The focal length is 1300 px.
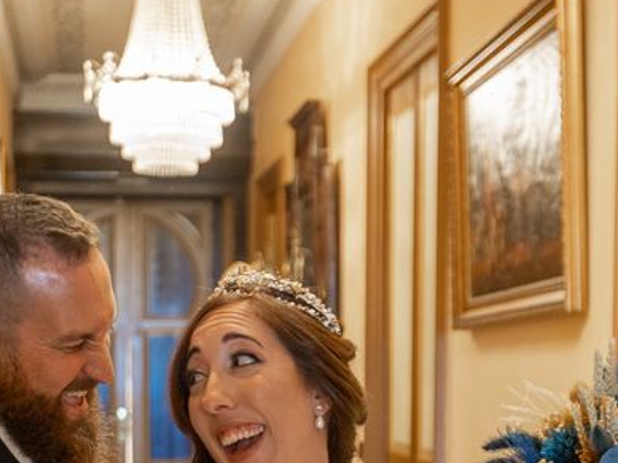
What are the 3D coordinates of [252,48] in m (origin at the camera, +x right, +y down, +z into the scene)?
(-0.39, -1.26, 8.96)

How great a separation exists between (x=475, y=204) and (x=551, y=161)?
2.18 ft

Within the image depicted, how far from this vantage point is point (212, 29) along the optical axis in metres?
8.49

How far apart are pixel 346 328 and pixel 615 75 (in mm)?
3432

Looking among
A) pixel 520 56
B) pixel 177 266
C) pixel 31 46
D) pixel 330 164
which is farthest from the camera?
pixel 177 266

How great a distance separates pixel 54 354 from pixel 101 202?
28.2 ft

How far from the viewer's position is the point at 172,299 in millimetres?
10553

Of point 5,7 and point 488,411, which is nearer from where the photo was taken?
point 488,411

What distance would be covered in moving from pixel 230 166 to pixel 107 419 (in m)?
7.85

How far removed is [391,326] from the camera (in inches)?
233

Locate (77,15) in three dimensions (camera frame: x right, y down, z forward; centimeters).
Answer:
(-146, -137, 816)

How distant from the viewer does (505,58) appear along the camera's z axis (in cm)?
398

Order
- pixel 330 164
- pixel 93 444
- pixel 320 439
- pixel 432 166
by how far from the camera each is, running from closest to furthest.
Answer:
pixel 93 444
pixel 320 439
pixel 432 166
pixel 330 164

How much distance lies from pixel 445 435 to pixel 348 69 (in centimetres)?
240

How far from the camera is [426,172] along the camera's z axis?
17.5ft

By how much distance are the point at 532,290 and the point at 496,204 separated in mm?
422

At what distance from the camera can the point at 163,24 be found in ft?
20.7

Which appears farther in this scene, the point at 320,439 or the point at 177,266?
the point at 177,266

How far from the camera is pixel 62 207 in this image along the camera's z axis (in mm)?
2026

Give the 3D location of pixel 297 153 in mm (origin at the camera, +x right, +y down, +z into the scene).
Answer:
(-71, -465, 7730)

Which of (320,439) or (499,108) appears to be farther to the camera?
(499,108)

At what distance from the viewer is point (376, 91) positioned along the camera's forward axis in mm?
5941

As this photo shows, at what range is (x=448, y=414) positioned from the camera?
15.6 ft
